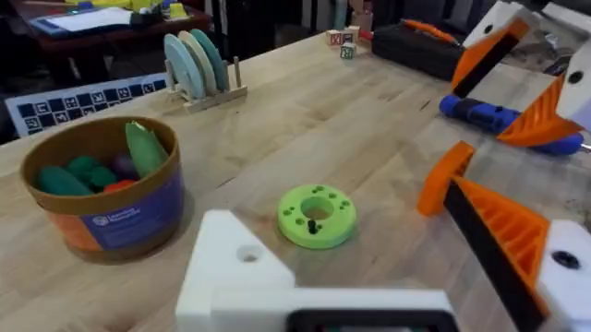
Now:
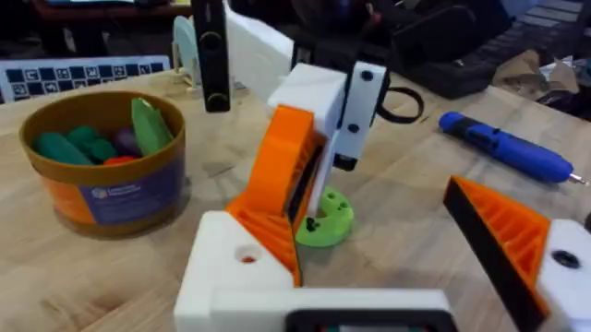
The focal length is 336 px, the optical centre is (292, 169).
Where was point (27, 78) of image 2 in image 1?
[38, 111]
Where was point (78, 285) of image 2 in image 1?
[90, 311]
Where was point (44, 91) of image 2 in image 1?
[56, 122]
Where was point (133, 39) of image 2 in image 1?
[133, 60]
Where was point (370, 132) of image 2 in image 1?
[369, 125]
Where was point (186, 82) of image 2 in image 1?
[184, 98]
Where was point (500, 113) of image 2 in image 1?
[504, 90]
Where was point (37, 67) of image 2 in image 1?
[46, 99]
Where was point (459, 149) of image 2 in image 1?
[462, 132]
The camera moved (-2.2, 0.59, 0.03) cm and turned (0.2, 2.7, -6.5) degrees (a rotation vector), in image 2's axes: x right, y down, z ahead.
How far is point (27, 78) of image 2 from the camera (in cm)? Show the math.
Same point in image 1: (38, 111)
Lens distortion: small
With the camera's turn undone = (38, 111) rotated by (-0.2, -2.7, 6.5) degrees = (21, 80)
Parallax in x = 21 - 27 = -6 px, too small to triangulate
Depth ≈ 129.3 cm
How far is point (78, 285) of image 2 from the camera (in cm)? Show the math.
Same point in image 1: (90, 311)
Lens distortion: small
With the camera's turn undone = (90, 311) rotated by (-0.2, -2.7, 6.5) degrees = (52, 291)
Parallax in x = 52 - 78 = -26 px
Pixels from centre = 52 - 292 = -240 px
Depth = (focal length × move right - pixels from centre × move ahead) / parallax = (336 × (-2.2) - (-240) × 0.03) / (-26) = (-739.2 - (-7.2)) / (-26) = -732 / (-26) = 28.2 cm
